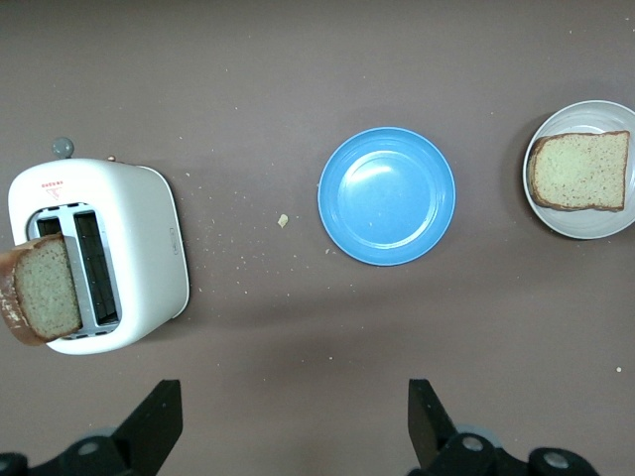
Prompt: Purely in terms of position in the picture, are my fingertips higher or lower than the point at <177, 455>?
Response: higher

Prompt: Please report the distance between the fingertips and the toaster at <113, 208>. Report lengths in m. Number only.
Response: 0.351

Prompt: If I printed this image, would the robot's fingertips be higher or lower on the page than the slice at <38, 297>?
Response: lower

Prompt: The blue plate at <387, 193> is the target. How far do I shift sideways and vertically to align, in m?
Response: 0.108 to the right, 0.098 up

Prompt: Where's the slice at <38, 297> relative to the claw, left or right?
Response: left

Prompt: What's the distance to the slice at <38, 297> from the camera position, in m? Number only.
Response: 0.381

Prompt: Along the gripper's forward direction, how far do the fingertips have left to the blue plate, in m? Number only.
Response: 0.416

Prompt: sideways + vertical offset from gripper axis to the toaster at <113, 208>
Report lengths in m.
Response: 0.218 to the left, 0.076 up

